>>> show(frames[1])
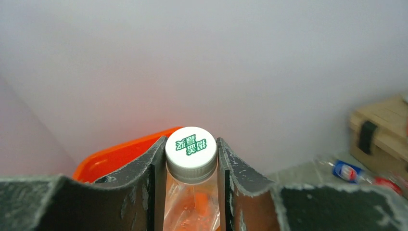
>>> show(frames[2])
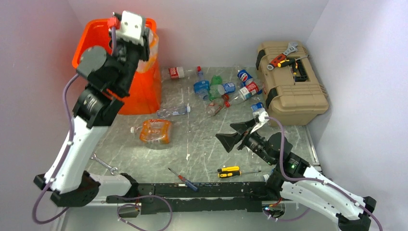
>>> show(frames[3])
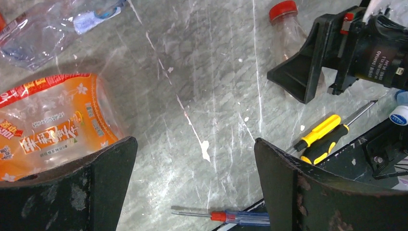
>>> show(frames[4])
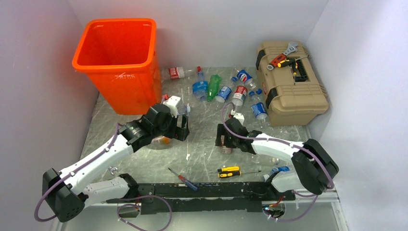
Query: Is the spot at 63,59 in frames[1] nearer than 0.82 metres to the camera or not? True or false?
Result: True
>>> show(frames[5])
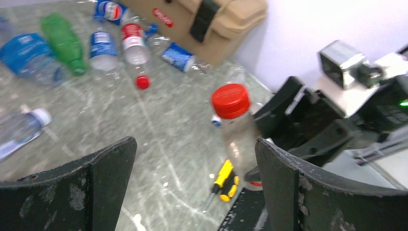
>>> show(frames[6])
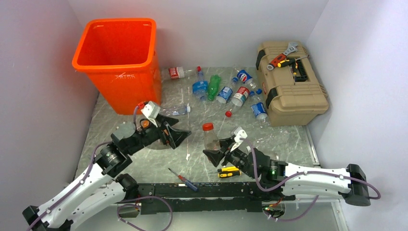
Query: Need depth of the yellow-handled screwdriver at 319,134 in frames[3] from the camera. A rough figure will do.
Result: Somewhere near 0.35 metres.
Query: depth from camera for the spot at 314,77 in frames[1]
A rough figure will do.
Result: Looks like 0.63 metres.
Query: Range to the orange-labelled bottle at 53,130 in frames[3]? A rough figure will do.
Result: The depth is 0.23 metres.
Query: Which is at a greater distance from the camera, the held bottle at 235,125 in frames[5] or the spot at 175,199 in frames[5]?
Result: The spot at 175,199 in frames[5] is deeper.
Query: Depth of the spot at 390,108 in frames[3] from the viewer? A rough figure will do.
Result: Roughly 0.40 metres.
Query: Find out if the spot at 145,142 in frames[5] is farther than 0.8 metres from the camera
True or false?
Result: False
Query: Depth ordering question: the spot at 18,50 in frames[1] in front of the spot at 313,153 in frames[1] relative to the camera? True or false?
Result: True
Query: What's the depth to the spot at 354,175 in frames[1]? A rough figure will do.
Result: Close to 0.67 metres.
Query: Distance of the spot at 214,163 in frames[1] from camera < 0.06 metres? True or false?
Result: False
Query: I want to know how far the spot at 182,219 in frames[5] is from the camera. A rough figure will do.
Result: That's 0.39 metres.
